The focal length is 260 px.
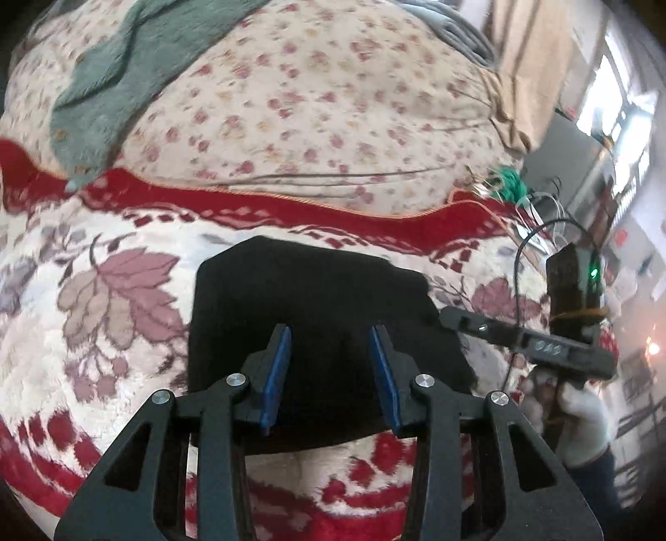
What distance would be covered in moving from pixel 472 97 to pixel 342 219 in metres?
0.509

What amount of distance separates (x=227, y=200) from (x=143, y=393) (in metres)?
0.318

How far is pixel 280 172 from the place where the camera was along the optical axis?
16.73 inches

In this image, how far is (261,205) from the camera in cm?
40.0

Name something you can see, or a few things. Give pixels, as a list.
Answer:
- floral blanket [104, 299]
- black pants [316, 316]

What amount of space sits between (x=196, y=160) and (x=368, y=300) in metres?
0.381

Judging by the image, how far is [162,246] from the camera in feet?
0.799

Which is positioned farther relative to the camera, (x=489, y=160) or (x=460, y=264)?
(x=489, y=160)

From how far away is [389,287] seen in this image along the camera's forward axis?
0.220 meters

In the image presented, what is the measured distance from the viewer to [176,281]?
0.218m

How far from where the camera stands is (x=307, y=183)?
0.453 meters

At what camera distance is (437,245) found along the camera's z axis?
503mm

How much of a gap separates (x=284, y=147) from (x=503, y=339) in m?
0.432

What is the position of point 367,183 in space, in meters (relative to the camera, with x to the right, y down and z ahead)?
(0.076, -0.178, 0.488)

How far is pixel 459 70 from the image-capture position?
1.446 feet

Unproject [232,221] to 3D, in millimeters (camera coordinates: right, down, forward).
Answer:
(-136, -71, 334)

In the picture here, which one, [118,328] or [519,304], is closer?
[118,328]

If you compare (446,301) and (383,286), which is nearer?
(383,286)
